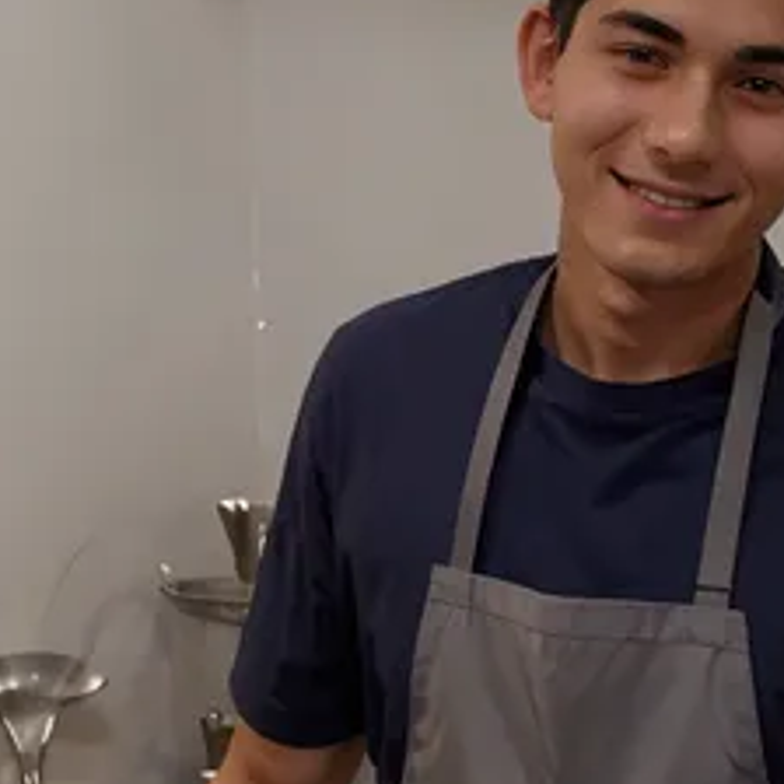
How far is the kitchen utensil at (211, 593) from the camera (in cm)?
279.9
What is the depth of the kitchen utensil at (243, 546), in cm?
278.3
